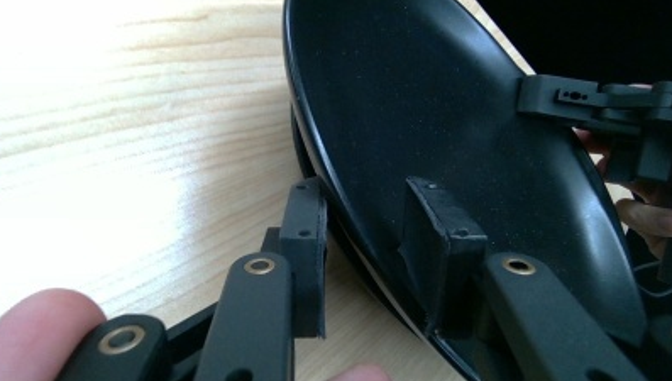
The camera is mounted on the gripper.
Which one is closer up, the spot at pixel x=457, y=49 or the spot at pixel x=381, y=315? Reply in plain English.
Answer: The spot at pixel x=381, y=315 sits closer.
Between the spot at pixel x=104, y=110 and the spot at pixel x=366, y=73, which is further from where the shot was taken? Reply in plain English.
Answer: The spot at pixel x=366, y=73 is the farther one.
does the spot at pixel x=608, y=290 exceed 0.3 m in distance from the camera
(yes/no)
Answer: no
What depth would a depth sensor at the camera report for the spot at pixel x=202, y=149? Reply in plain English.
Answer: About 0.151 m.
dist the spot at pixel x=202, y=149 to the spot at pixel x=608, y=290? Reply in plain English.
Answer: Roughly 0.220 m in a straight line.
The spot at pixel x=100, y=295 — depth? Reply in plain English.
Answer: 0.111 m, roughly.
